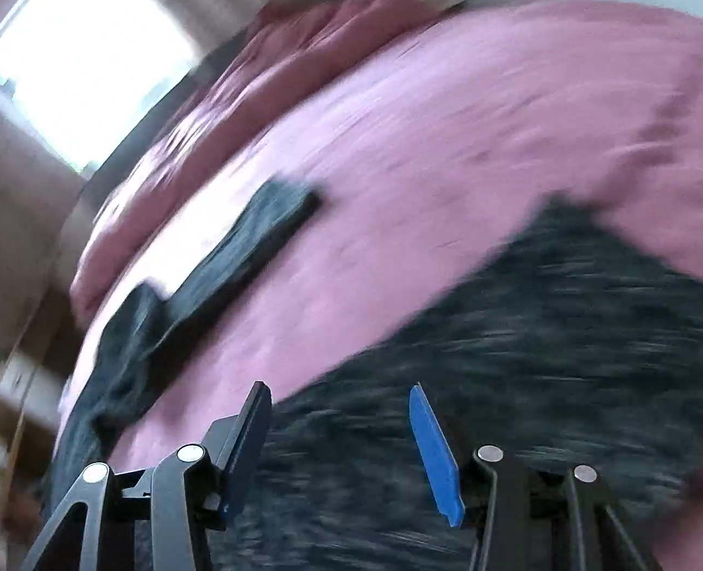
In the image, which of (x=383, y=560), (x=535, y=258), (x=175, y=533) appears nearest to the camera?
(x=175, y=533)

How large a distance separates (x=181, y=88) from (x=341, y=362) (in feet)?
5.780

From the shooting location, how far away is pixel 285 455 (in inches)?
6.46

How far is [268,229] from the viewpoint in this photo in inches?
12.54

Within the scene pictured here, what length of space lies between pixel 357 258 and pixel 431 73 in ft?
1.243

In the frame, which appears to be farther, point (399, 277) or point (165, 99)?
point (165, 99)

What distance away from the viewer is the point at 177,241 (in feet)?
2.018

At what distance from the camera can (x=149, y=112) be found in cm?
132.3

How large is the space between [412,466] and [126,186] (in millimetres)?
1310

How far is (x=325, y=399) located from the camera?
0.574 feet

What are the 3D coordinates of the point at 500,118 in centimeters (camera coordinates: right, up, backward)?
(13.6, 15.5, -25.9)

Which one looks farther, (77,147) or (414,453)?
(77,147)

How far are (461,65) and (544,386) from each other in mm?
461

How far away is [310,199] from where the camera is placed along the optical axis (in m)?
0.326

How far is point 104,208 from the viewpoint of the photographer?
1.170 m

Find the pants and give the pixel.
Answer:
[559, 336]

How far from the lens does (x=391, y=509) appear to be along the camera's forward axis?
0.384ft

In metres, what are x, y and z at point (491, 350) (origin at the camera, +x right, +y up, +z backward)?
(0.062, -0.028, -0.138)
